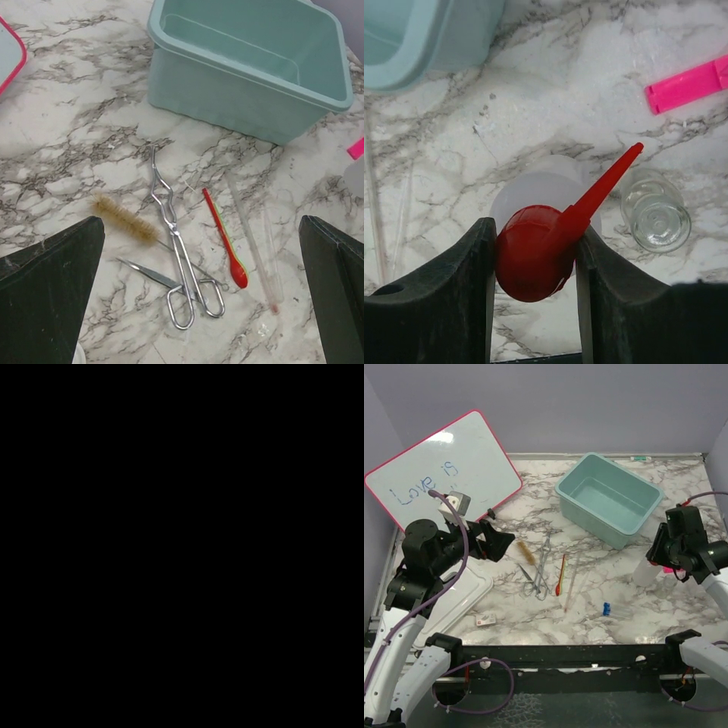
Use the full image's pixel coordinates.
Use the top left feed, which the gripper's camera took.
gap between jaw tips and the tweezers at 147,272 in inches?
10.9
